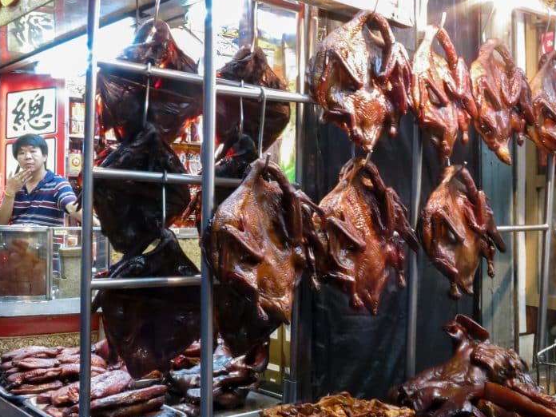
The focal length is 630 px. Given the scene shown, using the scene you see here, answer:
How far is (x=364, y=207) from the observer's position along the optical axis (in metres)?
2.11

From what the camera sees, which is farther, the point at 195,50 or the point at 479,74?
the point at 195,50

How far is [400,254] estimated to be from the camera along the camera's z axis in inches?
85.5

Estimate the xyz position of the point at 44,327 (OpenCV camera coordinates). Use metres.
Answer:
(-1.56, 0.79, 4.19)

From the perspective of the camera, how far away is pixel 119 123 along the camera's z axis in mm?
2200

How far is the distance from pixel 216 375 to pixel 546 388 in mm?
1295

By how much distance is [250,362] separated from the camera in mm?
2416

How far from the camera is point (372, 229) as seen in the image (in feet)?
6.90

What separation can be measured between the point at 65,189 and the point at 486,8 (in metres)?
3.39

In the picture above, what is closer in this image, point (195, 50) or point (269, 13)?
point (269, 13)

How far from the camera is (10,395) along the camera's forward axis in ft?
7.97

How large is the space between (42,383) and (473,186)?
186cm

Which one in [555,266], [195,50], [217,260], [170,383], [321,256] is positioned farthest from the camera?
[195,50]

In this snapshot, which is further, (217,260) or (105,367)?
(105,367)

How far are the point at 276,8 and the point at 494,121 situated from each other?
3.25 ft

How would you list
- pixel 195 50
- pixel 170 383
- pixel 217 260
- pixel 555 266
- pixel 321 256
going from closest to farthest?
pixel 217 260
pixel 321 256
pixel 170 383
pixel 555 266
pixel 195 50

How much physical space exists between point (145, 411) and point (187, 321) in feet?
1.03

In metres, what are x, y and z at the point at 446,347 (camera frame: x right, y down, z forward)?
(0.76, 0.62, 2.83)

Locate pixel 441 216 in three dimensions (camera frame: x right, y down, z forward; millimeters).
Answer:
(578, 27, 2228)

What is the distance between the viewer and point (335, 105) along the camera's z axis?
6.65ft

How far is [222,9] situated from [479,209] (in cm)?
152

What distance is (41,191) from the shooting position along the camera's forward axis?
193 inches

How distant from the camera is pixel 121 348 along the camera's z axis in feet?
6.94
